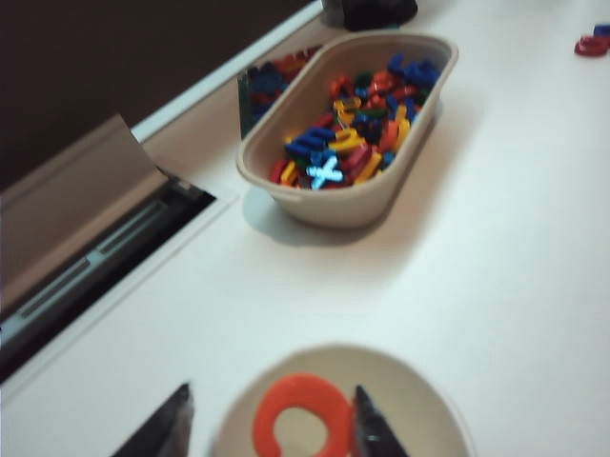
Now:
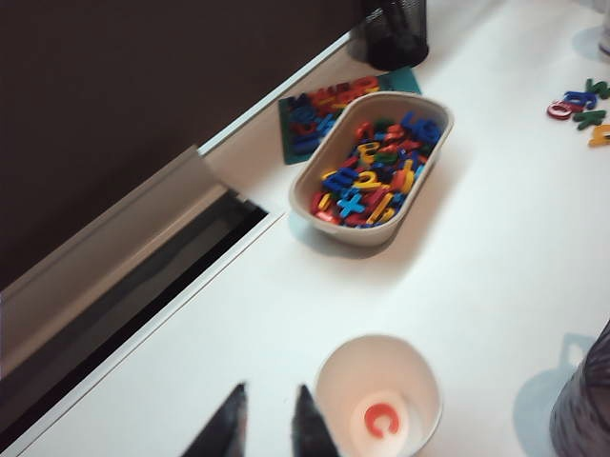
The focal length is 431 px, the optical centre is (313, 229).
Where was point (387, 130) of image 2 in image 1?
[371, 82]
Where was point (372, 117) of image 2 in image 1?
[351, 69]
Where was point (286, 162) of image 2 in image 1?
[243, 136]
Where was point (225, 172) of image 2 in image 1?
[165, 158]
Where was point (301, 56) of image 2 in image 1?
[263, 21]
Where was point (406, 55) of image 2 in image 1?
[391, 10]
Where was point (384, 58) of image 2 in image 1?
[365, 20]
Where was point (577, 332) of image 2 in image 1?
out of view
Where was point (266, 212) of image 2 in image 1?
[215, 197]
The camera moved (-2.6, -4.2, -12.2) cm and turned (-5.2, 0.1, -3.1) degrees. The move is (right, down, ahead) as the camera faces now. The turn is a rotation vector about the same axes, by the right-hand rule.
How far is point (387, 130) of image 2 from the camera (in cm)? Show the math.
In image 1: (371, 82)
Lens distortion: small
Corrected for the turn = (371, 82) rotated by (5.2, -0.1, 3.1) degrees = (382, 40)
Disparity in y = 40 - 130 = -90 px
Pixels from centre = 40 - 229 = -189 px
Depth = (focal length × move down - pixels from centre × move ahead) / disparity = (431 × (-4.2) - (-189) × (-12.2)) / (-90) = (-1810.2 - 2305.8) / (-90) = -4116 / (-90) = 45.7 cm
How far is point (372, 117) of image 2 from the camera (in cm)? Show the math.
In image 1: (351, 69)
Lens distortion: small
Corrected for the turn = (351, 69) rotated by (5.2, -0.1, 3.1) degrees = (362, 25)
Disparity in y = 25 - 117 = -92 px
Pixels from centre = 25 - 229 = -204 px
Depth = (focal length × move down - pixels from centre × move ahead) / disparity = (431 × (-4.2) - (-204) × (-12.2)) / (-92) = (-1810.2 - 2488.8) / (-92) = -4299 / (-92) = 46.7 cm
